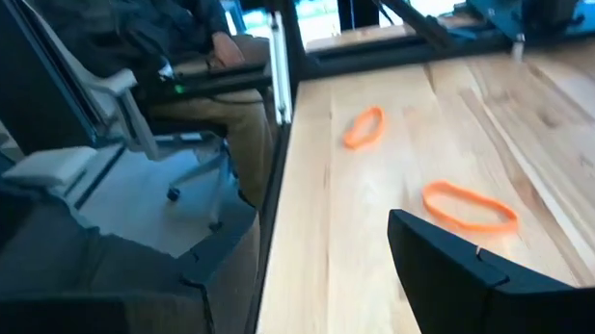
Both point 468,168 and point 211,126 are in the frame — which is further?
point 211,126

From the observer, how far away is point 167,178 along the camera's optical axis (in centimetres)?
175.9

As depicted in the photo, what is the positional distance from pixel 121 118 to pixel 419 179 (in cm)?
121.6

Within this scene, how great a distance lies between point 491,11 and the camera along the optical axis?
48.8cm

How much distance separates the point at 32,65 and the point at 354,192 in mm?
2499

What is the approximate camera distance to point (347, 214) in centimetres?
28.3

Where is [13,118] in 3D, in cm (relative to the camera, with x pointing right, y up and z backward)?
(-197.7, 33.6, -216.9)

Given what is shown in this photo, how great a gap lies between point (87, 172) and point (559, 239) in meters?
2.382

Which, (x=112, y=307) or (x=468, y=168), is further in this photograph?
(x=468, y=168)

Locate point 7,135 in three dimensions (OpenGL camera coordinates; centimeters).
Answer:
(-219.7, 24.1, -235.6)

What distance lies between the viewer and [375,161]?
0.326 metres

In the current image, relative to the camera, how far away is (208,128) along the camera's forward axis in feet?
3.690

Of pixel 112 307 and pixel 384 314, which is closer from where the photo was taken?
pixel 112 307

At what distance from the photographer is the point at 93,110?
233.6 centimetres

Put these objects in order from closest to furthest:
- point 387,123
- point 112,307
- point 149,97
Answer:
point 112,307, point 387,123, point 149,97

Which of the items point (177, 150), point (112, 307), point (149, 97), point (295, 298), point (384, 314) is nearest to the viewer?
point (112, 307)

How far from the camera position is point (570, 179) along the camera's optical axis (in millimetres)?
259

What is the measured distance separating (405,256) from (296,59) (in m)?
0.425

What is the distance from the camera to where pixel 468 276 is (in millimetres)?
63

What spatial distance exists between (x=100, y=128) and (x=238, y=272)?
8.976 ft

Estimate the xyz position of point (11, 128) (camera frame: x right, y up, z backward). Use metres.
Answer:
(-2.036, 0.274, -2.212)

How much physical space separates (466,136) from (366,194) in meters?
0.131

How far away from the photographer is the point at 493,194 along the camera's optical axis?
0.265 metres
